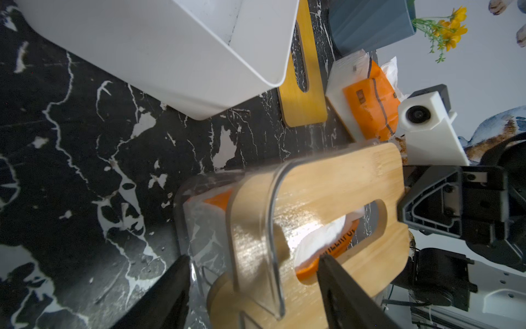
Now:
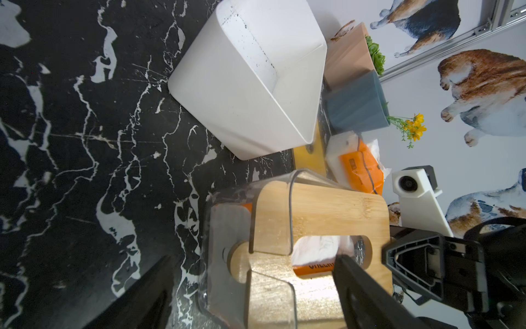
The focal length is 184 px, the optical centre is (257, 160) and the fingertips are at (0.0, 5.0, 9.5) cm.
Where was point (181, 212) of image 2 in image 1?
[109, 212]
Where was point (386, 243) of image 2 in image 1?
[400, 197]
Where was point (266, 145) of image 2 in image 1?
[218, 102]
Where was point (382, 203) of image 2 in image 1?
[394, 151]
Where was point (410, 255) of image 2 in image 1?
[426, 200]
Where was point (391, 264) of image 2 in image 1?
[408, 219]
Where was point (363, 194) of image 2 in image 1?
[373, 148]
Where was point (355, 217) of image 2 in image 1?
[365, 182]
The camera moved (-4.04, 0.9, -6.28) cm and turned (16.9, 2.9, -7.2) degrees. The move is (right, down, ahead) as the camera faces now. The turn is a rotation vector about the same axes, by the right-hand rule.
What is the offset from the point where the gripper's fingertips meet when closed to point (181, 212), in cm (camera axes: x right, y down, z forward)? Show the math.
Match in image 1: (109, 212)
Lens distortion: small
With the camera's turn undone = (109, 212) rotated by (-16.9, -2.9, 7.2) degrees = (62, 258)
Disparity in x = 62 - 181 = -119 px
Pixels from centre = 62 - 257 = -195 px
Depth = (focal length * move right - pixels from centre * move ahead) / disparity = (184 * (-4.04) - (-195) * (-6.28)) / (-119) = (-743.36 - 1224.6) / (-119) = -1967.96 / (-119) = 16.5 cm
Right of the camera ~ -6.8 cm
Down from the camera ~ 4.3 cm
Offset = (right, down, depth) - fingertips = (-6.8, 4.3, 16.5) - (0.0, 5.0, 9.5) = (-6.8, -0.7, 7.0) cm
Would the fingertips close on that exact spot? no
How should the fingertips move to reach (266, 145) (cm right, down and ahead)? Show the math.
Match in image 1: (218, 102)
Lens distortion: small
With the camera's turn undone = (218, 102) rotated by (-16.9, -2.9, 7.2) degrees = (214, 153)
Disparity in x = 214 - 266 = -52 px
Pixels from centre = 214 - 257 = -43 px
Depth = (focal length * move right - pixels from centre * move ahead) / disparity = (184 * (-4.04) - (-43) * (-6.28)) / (-52) = (-743.36 - 270.04) / (-52) = -1013.4 / (-52) = 19.5 cm
Right of the camera = (x - centre x) * depth / focal length = (266 - 257) * 19.5 / 184 = 1.0 cm
Down from the camera = (y - centre y) * depth / focal length = (145 - 160) * 19.5 / 184 = -1.6 cm
Offset = (right, down, depth) - fingertips = (1.0, -1.6, 19.5) - (0.0, 5.0, 9.5) = (1.0, -6.6, 10.0) cm
Would the fingertips close on that exact spot? no
